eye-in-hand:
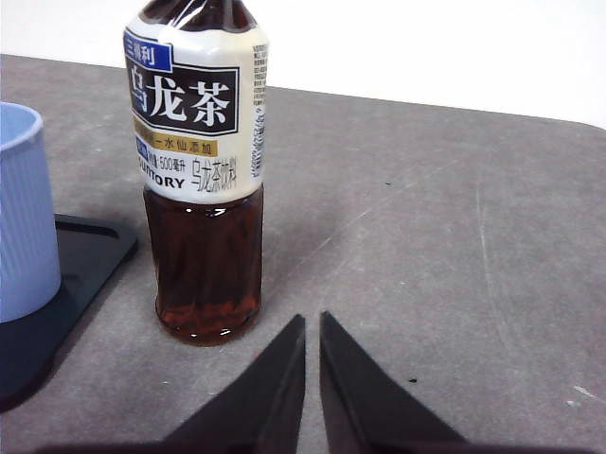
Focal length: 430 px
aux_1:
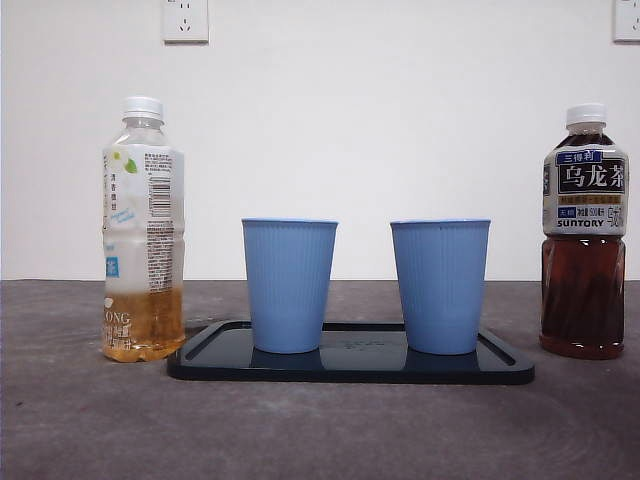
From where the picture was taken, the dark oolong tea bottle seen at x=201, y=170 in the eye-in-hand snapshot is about 18.7 centimetres away.
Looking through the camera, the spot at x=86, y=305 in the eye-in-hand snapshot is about 25.8 centimetres away.
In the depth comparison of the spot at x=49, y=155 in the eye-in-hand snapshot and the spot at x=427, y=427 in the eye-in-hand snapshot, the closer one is the spot at x=427, y=427 in the eye-in-hand snapshot.
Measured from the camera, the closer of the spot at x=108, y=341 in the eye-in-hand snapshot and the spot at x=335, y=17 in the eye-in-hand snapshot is the spot at x=108, y=341 in the eye-in-hand snapshot.
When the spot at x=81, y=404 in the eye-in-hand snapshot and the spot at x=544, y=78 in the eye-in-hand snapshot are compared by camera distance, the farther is the spot at x=544, y=78 in the eye-in-hand snapshot.
